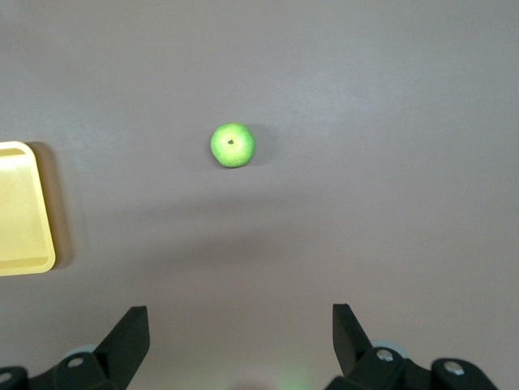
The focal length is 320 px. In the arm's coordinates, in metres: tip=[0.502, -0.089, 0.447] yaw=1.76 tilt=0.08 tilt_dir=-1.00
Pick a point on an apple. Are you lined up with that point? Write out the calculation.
Apple: pixel (233, 144)
Where the gripper would land: (271, 193)
Error right in the picture: about -0.062 m
Error up in the picture: about 0.092 m
Picture right, in the arm's axes = (cos(yaw), sin(yaw)) = (cos(1.76), sin(1.76)) = (-0.188, 0.982)
Picture up, in the arm's axes = (-sin(yaw), cos(yaw)) = (-0.982, -0.188)
Move = error right * picture right + error up * picture up = -0.062 * (-0.188, 0.982) + 0.092 * (-0.982, -0.188) = (-0.079, -0.078) m
Goal = tip + move = (0.502, -0.089) + (-0.079, -0.078) = (0.423, -0.167) m
Distance to move = sqrt((-0.079)^2 + (-0.078)^2) = 0.111 m
Lined up (within 0.02 m)? 0.111 >= 0.02, so no
